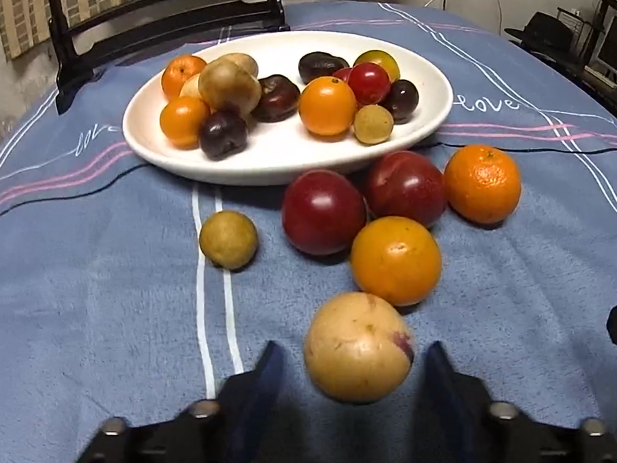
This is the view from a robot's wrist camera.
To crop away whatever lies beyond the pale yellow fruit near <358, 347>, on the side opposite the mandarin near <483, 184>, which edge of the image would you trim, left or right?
left
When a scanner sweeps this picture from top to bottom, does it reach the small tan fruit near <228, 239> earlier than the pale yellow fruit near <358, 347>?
yes
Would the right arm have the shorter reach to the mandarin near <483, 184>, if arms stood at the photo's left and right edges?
yes
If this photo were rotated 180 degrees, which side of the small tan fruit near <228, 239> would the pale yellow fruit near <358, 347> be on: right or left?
left
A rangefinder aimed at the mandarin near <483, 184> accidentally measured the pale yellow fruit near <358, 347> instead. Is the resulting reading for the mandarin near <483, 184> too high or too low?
too low
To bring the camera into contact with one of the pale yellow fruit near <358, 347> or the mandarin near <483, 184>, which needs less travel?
the pale yellow fruit
